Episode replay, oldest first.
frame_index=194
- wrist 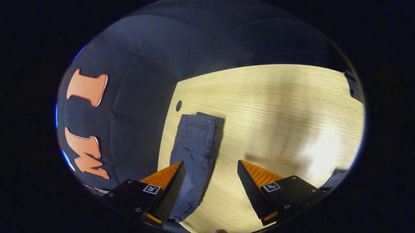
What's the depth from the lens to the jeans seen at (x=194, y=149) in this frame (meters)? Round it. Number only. 0.27
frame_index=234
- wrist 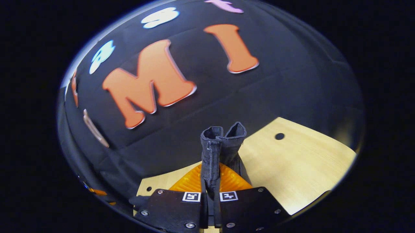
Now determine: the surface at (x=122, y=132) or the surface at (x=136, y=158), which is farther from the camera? surface at (x=136, y=158)
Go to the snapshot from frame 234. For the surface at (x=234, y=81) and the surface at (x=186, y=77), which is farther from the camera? surface at (x=234, y=81)
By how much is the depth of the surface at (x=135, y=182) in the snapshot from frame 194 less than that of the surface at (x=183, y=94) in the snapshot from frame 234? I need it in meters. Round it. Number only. 0.35
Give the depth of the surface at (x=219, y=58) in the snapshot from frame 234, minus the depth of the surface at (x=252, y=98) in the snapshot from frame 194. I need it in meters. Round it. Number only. 0.19
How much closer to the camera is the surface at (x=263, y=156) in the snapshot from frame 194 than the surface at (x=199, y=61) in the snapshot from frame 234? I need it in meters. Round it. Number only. 0.22
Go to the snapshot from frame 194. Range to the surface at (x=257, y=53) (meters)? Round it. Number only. 0.48
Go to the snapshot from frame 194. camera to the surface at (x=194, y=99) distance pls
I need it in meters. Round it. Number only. 0.37
